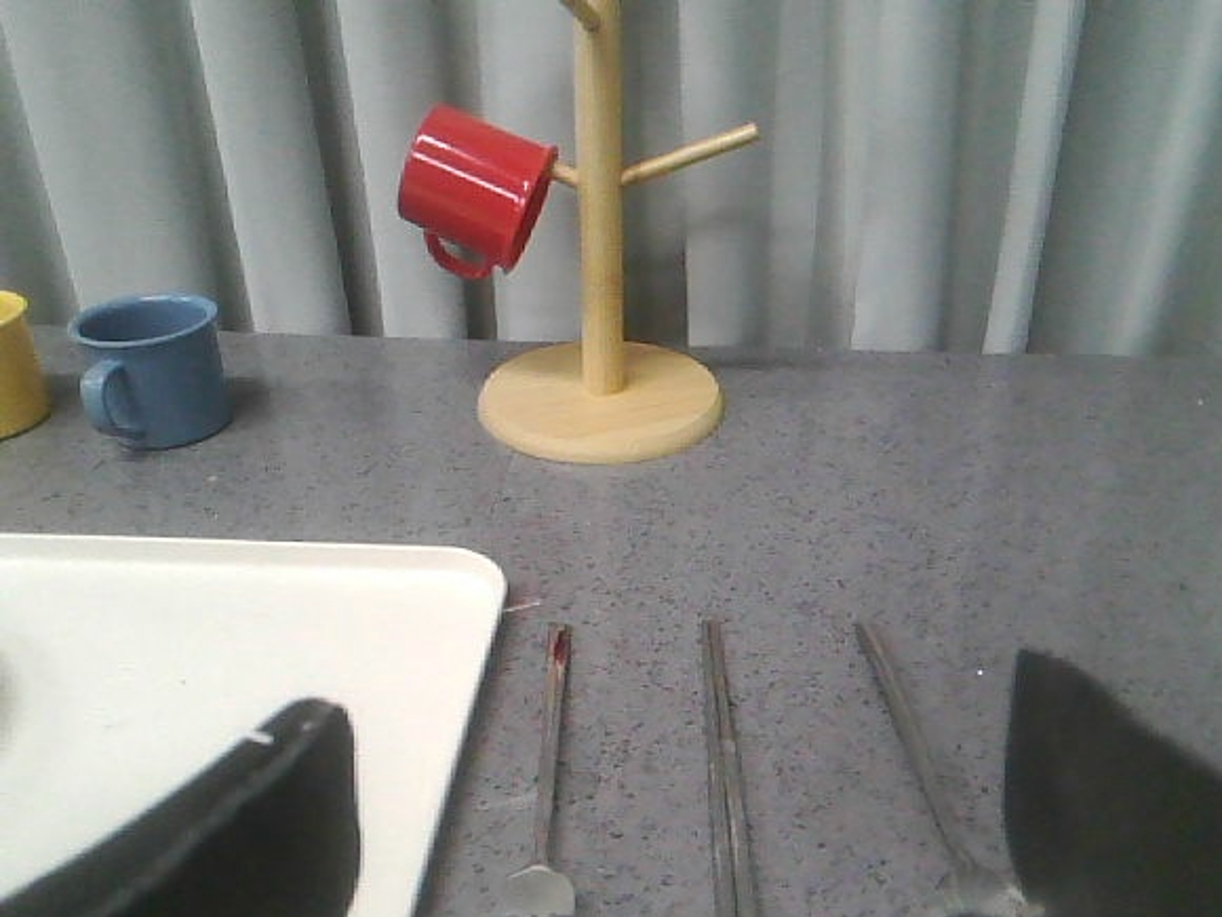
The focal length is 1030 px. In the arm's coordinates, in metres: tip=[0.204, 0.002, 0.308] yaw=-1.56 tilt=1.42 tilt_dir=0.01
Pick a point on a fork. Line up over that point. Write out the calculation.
Fork: at (544, 846)
Spot straight below the gripper: below the picture
Offset right in the picture ≈ -0.054 m
Offset up in the picture ≈ 0.161 m
Picture right, in the arm's axes = (cos(yaw), sin(yaw)) = (cos(-1.56), sin(-1.56)) = (0.011, -1.000)
Picture up, in the arm's axes = (-sin(yaw), cos(yaw)) = (1.000, 0.011)
Move = offset right × picture right + offset up × picture up = -0.054 × (0.011, -1.000) + 0.161 × (1.000, 0.011) = (0.160, 0.056) m
Target = tip + move = (0.204, 0.002) + (0.160, 0.056) = (0.364, 0.058) m
Length of the move = √(0.160² + 0.056²) = 0.170 m
Lined up before moving (within 0.02 m)? 0.170 ≥ 0.02, so no
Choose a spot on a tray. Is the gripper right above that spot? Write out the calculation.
Tray: at (234, 635)
Spot straight below the gripper: below the picture
Offset right in the picture ≈ -0.196 m
Offset up in the picture ≈ 0.269 m
Picture right, in the arm's axes = (cos(yaw), sin(yaw)) = (cos(-1.56), sin(-1.56)) = (0.011, -1.000)
Picture up, in the arm's axes = (-sin(yaw), cos(yaw)) = (1.000, 0.011)
Move = offset right × picture right + offset up × picture up = -0.196 × (0.011, -1.000) + 0.269 × (1.000, 0.011) = (0.267, 0.199) m
Target = tip + move = (0.204, 0.002) + (0.267, 0.199) = (0.471, 0.201) m
Length of the move = √(0.267² + 0.199²) = 0.333 m
Lined up (within 0.02 m)? 0.333 ≥ 0.02, so no
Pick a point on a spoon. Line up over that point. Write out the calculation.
Spoon: at (959, 856)
Spot straight below the gripper: below the picture
Offset right in the picture ≈ 0.086 m
Offset up in the picture ≈ 0.159 m
Picture right, in the arm's axes = (cos(yaw), sin(yaw)) = (cos(-1.56), sin(-1.56)) = (0.011, -1.000)
Picture up, in the arm's axes = (-sin(yaw), cos(yaw)) = (1.000, 0.011)
Move = offset right × picture right + offset up × picture up = 0.086 × (0.011, -1.000) + 0.159 × (1.000, 0.011) = (0.160, -0.084) m
Target = tip + move = (0.204, 0.002) + (0.160, -0.084) = (0.364, -0.082) m
Length of the move = √(0.160² + (-0.084)²) = 0.181 m
Lined up before moving (within 0.02 m)? 0.181 ≥ 0.02, so no
